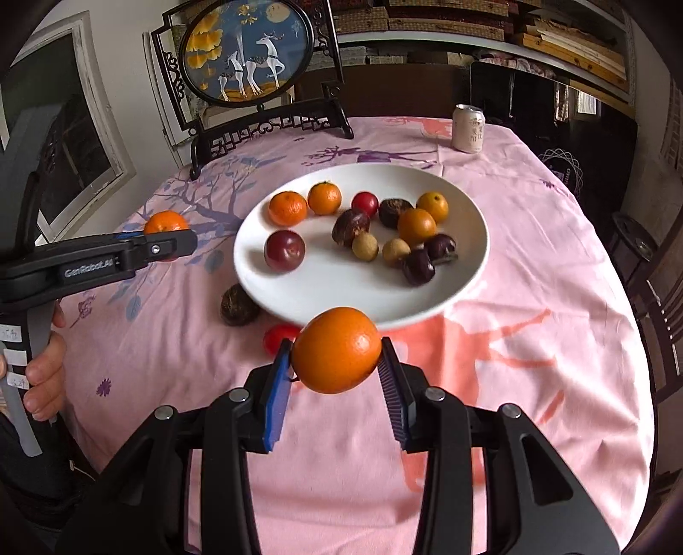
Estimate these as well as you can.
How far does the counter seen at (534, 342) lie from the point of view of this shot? Roughly 0.169 meters from the viewpoint.
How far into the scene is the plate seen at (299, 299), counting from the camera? Approximately 0.230 meters.
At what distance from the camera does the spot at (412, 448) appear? 0.066 meters, roughly.
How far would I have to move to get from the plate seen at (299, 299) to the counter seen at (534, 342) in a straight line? It's about 0.209 meters.
